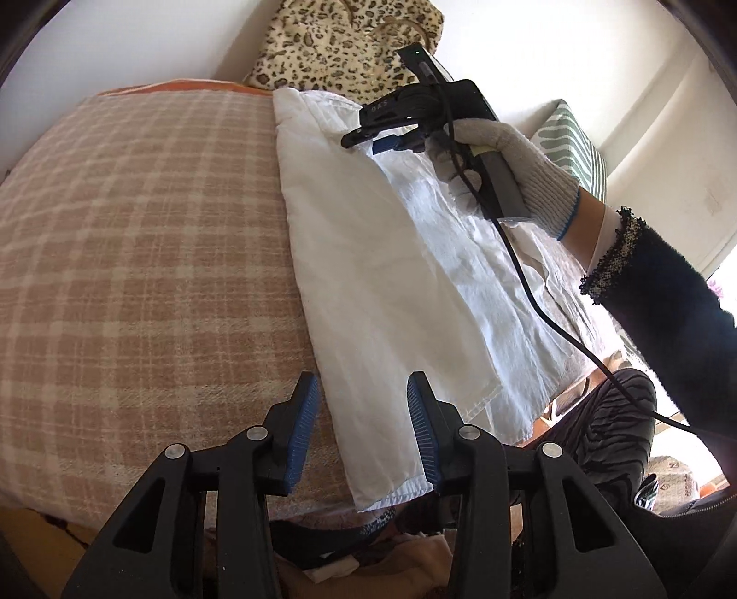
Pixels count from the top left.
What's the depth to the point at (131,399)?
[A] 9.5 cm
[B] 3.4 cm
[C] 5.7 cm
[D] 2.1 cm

A

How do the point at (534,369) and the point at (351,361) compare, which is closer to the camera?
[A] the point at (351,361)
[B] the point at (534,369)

A

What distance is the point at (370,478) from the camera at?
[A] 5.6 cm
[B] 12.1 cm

B

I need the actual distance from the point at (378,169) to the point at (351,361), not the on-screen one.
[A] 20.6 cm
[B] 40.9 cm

A

